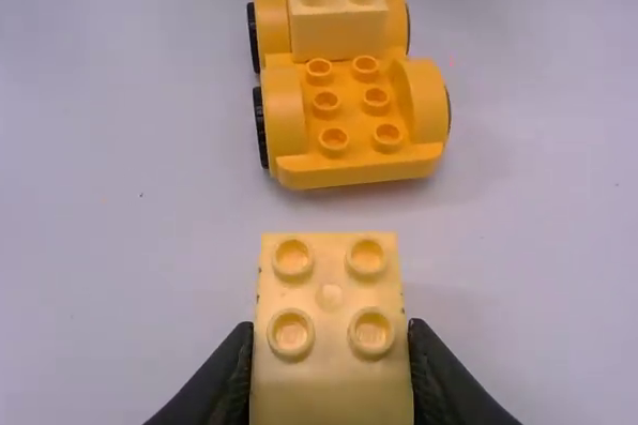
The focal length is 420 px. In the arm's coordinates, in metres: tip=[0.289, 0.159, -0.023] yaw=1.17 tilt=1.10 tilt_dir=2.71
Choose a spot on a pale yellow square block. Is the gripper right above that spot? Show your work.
Pale yellow square block: at (330, 300)
Going straight down, the gripper lands at: (334, 345)
Error right in the picture ~ -0.001 m
Error up in the picture ~ 0.007 m
Picture right, in the arm's axes = (cos(yaw), sin(yaw)) = (cos(1.17), sin(1.17)) = (0.390, 0.921)
Picture up, in the arm's axes = (-sin(yaw), cos(yaw)) = (-0.921, 0.390)
Move = error right * picture right + error up * picture up = -0.001 * (0.390, 0.921) + 0.007 * (-0.921, 0.390) = (-0.007, 0.002) m
New position = tip + move = (0.289, 0.159) + (-0.007, 0.002) = (0.282, 0.161) m
Length of the move = sqrt((-0.007)**2 + 0.002**2) = 0.007 m
Lined up (within 0.02 m)? 0.007 < 0.02, so yes
